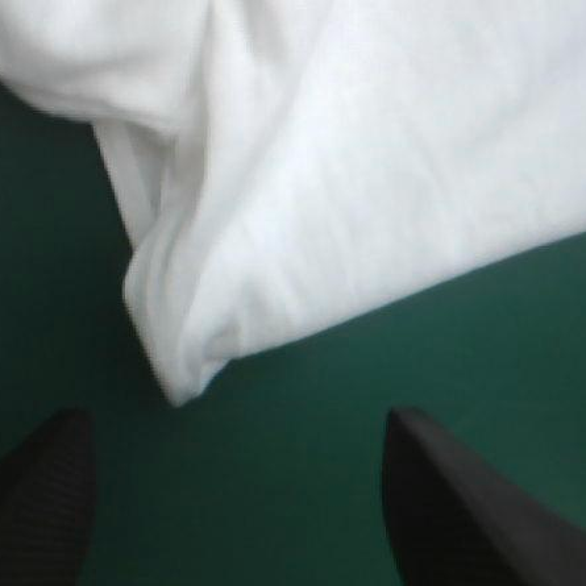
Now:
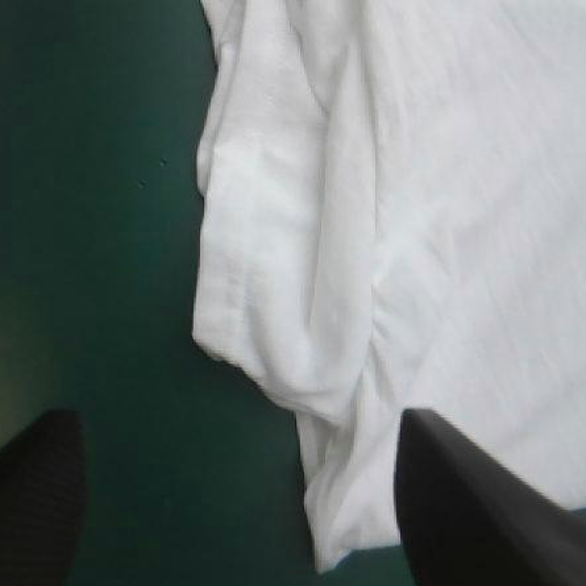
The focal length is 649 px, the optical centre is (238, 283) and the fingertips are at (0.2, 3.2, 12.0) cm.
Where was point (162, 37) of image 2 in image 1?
out of view
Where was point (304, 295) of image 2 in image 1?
out of view
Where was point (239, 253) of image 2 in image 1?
out of view
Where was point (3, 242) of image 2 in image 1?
out of view
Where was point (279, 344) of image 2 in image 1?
out of view
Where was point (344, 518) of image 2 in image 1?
[205, 310]
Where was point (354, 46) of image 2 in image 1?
out of view
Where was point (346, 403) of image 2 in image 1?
[185, 88]
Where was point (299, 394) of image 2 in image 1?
[75, 71]
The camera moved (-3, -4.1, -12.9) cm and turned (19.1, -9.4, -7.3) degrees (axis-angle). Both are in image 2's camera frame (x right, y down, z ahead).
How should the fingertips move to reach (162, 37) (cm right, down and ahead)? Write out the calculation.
In image 1: out of view, so can't triangulate
Depth ≈ 28.1 cm
Right of the camera = (x - centre x) × depth / focal length = (162 - 238) × 28.1 / 649 = -3.3 cm
Down from the camera = (y - centre y) × depth / focal length = (37 - 283) × 28.1 / 649 = -10.7 cm
From the fingertips = (right, down, depth) - fingertips = (-3.3, -10.7, 28.1) - (0.2, 3.2, 12.0) = (-3.5, -13.9, 16.1) cm
Between the fingers? no
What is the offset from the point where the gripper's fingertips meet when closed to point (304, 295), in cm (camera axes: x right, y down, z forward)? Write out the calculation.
In image 1: out of view, so can't triangulate
Depth ≈ 26.7 cm
Right of the camera = (x - centre x) × depth / focal length = (304 - 238) × 26.7 / 649 = 2.7 cm
Down from the camera = (y - centre y) × depth / focal length = (295 - 283) × 26.7 / 649 = 0.5 cm
From the fingertips = (right, down, depth) - fingertips = (2.7, 0.5, 26.7) - (0.2, 3.2, 12.0) = (2.5, -2.7, 14.7) cm
Between the fingers? no
